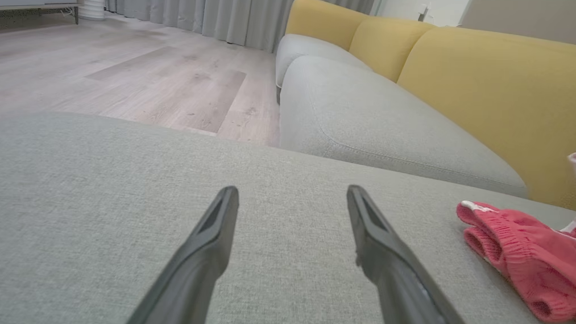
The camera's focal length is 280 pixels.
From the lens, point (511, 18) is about 126.0 cm away.
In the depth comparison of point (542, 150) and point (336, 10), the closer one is point (542, 150).
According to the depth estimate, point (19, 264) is 15.4 cm from the camera.
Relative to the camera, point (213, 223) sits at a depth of 8.6 cm.
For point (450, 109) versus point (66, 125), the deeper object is point (450, 109).
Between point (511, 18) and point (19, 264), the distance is 178.1 cm.
